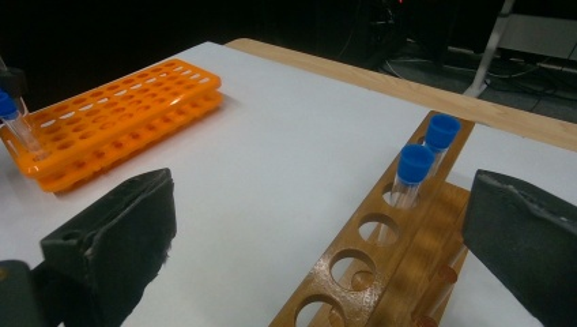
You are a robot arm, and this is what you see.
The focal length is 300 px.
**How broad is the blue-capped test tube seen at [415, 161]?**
0.013 metres

